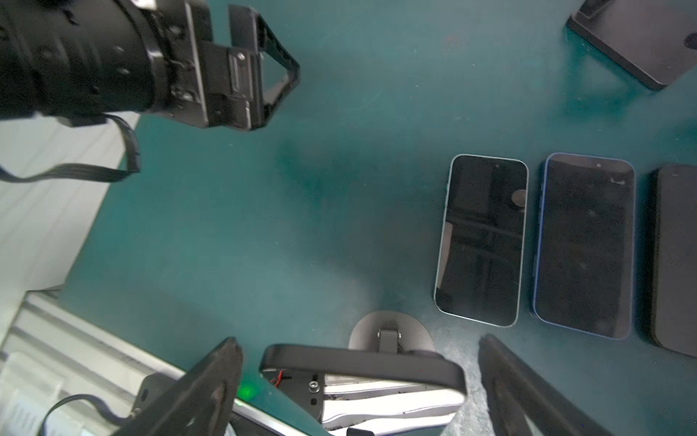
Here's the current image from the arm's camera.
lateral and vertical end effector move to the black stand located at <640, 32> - 295 mm right, 129 mm up
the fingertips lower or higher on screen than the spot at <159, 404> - higher
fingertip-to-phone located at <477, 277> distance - 178 mm
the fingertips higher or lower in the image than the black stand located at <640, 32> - lower
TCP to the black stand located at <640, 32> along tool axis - 238 mm
